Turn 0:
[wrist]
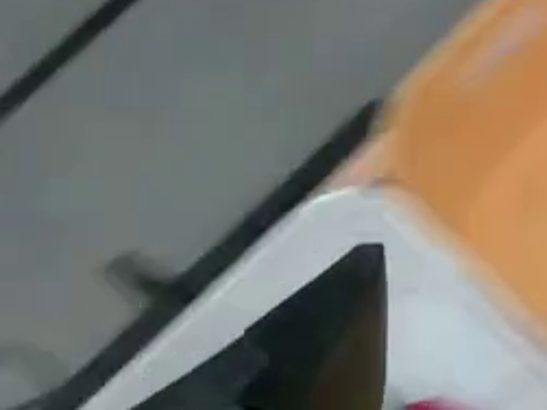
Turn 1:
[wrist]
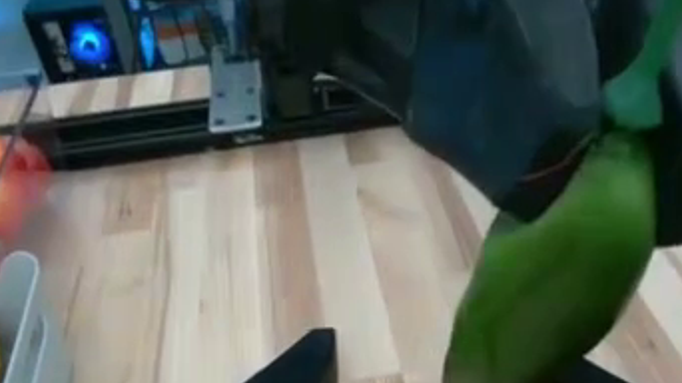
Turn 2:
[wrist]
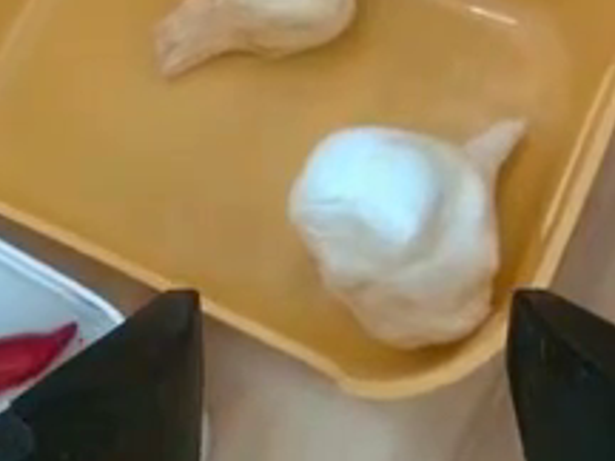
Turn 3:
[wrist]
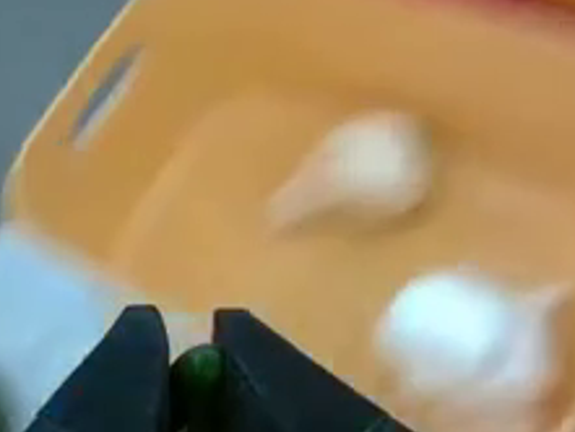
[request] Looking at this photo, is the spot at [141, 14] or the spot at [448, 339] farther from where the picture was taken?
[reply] The spot at [141, 14].
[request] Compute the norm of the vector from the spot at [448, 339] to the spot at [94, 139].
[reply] 15.5 cm.
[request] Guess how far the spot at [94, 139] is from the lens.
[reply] 33.6 cm.
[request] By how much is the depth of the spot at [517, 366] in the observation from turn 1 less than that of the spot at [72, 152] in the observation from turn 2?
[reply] 21.4 cm.
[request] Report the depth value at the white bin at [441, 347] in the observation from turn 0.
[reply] 26.2 cm.
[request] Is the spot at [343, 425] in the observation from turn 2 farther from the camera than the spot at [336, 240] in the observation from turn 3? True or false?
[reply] False.
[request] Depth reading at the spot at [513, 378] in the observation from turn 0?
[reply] 24.6 cm.
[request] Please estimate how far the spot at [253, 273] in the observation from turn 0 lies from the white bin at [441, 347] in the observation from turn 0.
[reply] 8.5 cm.
